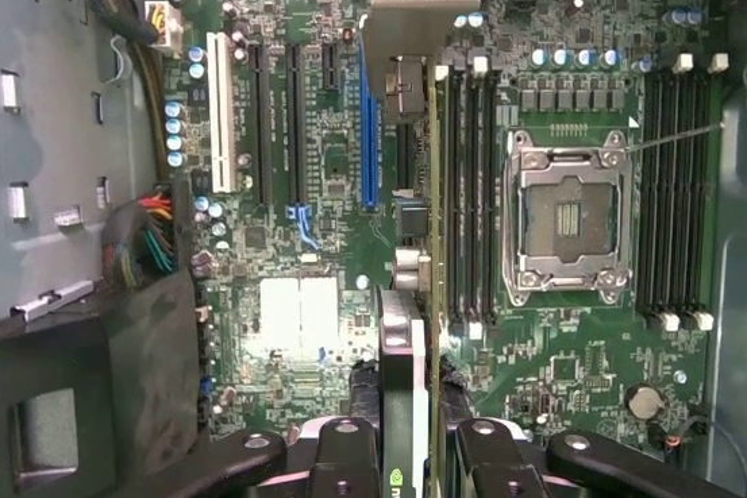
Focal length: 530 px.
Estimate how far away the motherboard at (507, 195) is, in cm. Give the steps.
Real size ≈ 30.2 cm
Edge pixels: (195, 213), (713, 184)
Apparent size = √((713 - 195)² + (213 - 184)²) = 519 px
Depth = focal length · real size / apparent size = 530 · 30.2 / 519 = 30.8 cm
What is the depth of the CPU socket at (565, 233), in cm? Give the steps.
Real size ≈ 8.3 cm
Edge pixels: (565, 288), (567, 147)
Apparent size = √((567 - 565)² + (288 - 147)²) = 141 px
Depth = focal length · real size / apparent size = 530 · 8.3 / 141 = 31.2 cm
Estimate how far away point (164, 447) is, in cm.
25.0
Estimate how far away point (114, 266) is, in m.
0.239
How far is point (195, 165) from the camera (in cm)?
30.2
